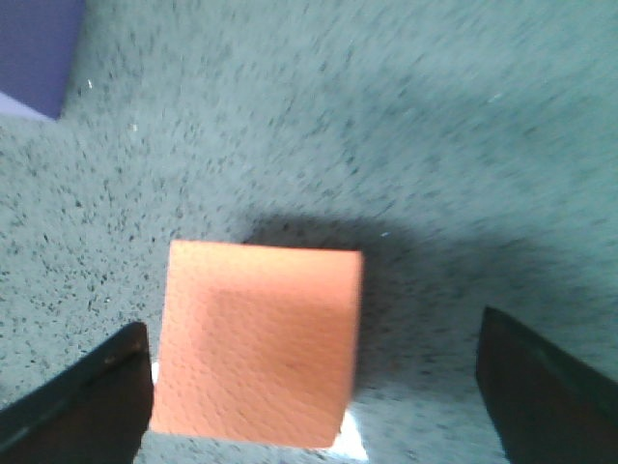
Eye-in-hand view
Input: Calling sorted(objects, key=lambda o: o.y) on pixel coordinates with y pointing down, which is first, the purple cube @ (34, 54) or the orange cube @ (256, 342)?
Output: the purple cube
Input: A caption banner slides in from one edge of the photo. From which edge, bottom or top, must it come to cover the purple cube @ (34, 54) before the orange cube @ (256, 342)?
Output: top
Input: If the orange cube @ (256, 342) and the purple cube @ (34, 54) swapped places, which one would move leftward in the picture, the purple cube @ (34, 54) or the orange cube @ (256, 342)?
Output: the orange cube
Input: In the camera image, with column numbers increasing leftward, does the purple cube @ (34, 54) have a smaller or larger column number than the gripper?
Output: larger
